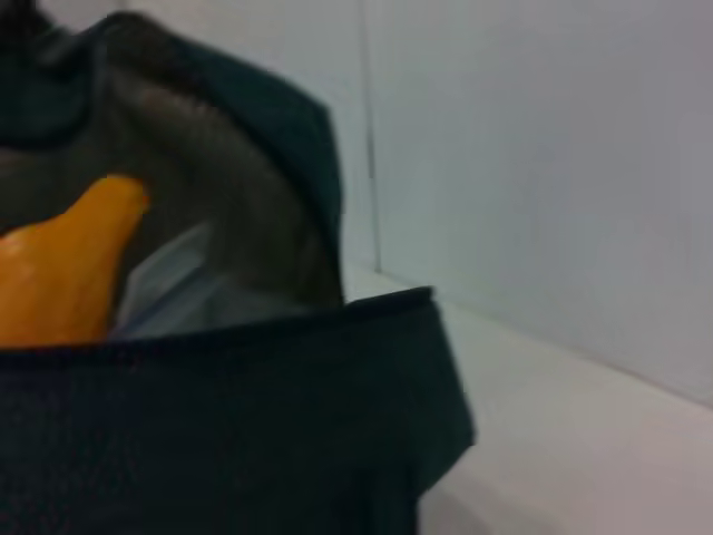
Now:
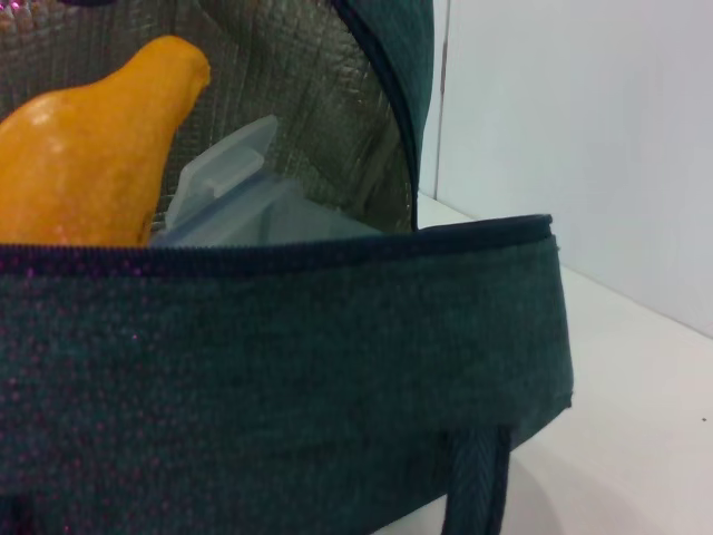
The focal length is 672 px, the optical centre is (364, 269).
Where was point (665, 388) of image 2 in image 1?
[586, 421]
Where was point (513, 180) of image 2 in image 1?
[442, 247]
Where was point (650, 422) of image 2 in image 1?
[572, 453]
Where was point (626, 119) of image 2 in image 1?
[528, 188]
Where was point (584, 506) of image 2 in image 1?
[513, 531]
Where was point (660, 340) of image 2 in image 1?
[581, 379]
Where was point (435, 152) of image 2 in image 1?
[373, 227]
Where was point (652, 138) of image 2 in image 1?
[551, 203]
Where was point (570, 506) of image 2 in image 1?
[502, 532]
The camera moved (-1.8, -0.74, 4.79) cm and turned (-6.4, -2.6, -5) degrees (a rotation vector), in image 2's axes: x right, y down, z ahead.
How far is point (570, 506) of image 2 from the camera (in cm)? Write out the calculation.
Same point in image 1: (502, 532)
Lens distortion: small
With the camera's turn undone = (502, 532) rotated by (6.4, 2.6, 5) degrees = (509, 463)
Parallax in x = 509 - 570 = -61 px
Pixels from centre = 509 - 364 = 145 px
Depth = (focal length * move right - pixels from centre * move ahead) / parallax = (672 * (-1.8) - 145 * 4.79) / (-61) = (-1209.6 - 694.55) / (-61) = -1904.15 / (-61) = 31.2 cm
